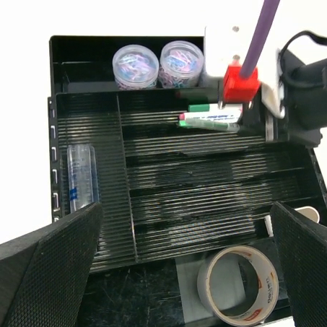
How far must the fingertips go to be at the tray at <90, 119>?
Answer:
~0.284 meters.
